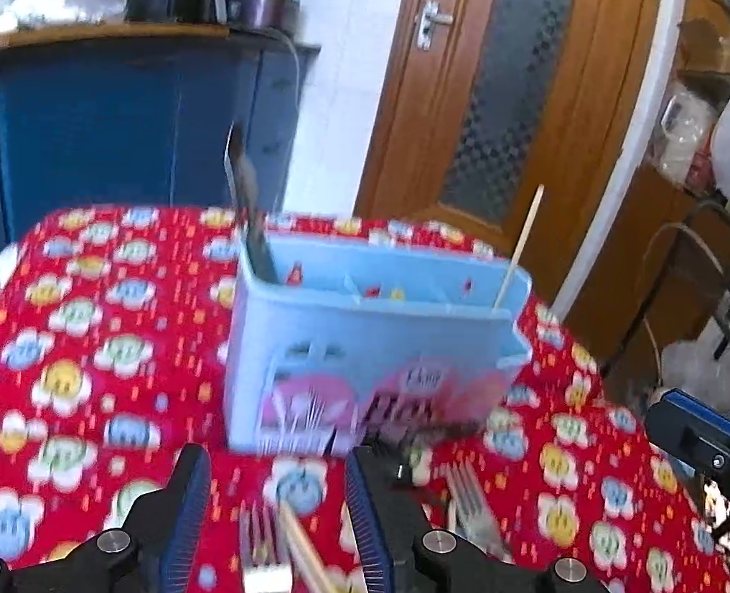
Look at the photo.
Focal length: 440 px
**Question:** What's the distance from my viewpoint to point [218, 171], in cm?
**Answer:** 116.0 cm

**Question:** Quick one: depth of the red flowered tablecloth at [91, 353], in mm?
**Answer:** 259 mm

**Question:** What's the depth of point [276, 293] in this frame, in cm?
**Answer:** 19.0 cm

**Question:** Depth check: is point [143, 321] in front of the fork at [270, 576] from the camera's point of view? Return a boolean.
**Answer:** False

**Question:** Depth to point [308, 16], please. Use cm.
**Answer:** 138.9 cm

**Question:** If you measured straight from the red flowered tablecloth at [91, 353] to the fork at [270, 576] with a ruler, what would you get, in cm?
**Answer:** 19.2 cm

